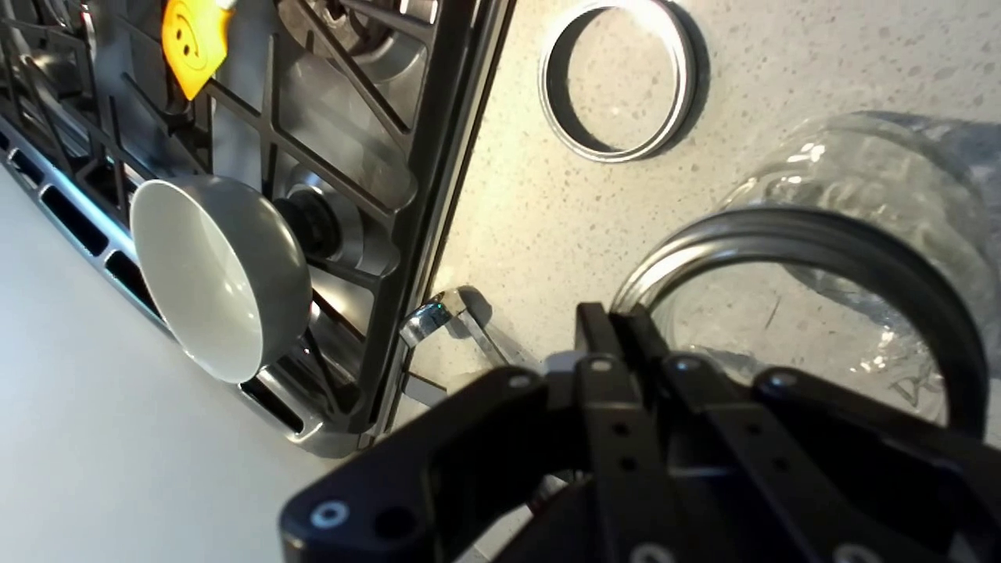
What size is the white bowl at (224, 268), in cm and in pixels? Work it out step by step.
Physical span ≈ 15.7 cm
Edges: (173, 179), (275, 360)
Apparent span = √((275 − 173)² + (360 − 179)²) = 208 px
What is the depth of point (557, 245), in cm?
38.4
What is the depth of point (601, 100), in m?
0.326
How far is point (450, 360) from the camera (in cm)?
49.8
